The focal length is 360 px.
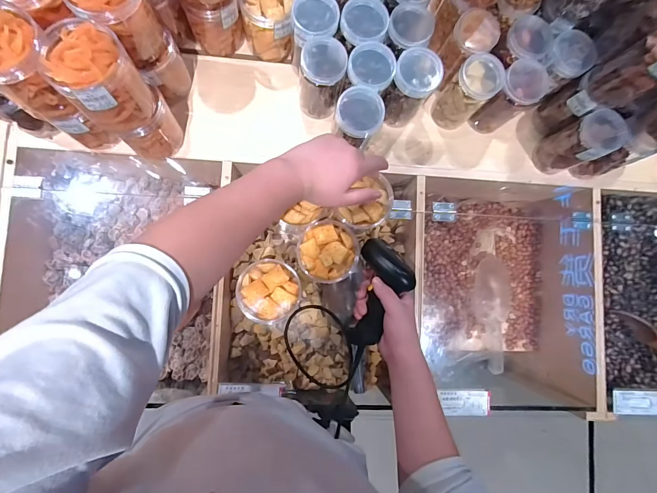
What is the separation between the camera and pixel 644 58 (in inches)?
17.81

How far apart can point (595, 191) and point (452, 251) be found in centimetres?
27.3

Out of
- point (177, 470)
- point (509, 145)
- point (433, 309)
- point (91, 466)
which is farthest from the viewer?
point (433, 309)

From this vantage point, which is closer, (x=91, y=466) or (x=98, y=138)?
(x=91, y=466)

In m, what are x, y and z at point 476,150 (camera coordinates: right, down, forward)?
(0.263, -0.171, 0.639)

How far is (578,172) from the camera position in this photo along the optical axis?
648 millimetres

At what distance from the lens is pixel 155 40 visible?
48.0 centimetres

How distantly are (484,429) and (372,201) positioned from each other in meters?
2.06

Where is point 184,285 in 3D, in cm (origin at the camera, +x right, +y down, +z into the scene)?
(-11.8, 3.2, 29.7)

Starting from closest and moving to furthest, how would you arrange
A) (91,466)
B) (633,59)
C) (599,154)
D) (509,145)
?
(91,466), (633,59), (599,154), (509,145)

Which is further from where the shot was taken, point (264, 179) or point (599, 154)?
point (599, 154)

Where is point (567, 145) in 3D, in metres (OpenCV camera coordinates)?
(0.384, -0.163, 0.578)

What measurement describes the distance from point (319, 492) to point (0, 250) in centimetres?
57.9

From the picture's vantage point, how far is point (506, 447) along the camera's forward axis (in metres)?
1.93

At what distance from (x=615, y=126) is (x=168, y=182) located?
76.5cm

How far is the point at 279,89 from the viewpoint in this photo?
23.95 inches

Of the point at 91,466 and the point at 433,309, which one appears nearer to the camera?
the point at 91,466

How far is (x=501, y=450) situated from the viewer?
6.453 ft

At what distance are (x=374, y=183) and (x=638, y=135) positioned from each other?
0.43 metres

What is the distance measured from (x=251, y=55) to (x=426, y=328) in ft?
2.04

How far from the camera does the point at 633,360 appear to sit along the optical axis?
69.5 centimetres

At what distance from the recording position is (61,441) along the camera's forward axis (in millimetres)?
189

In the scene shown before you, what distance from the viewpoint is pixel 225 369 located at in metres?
0.65
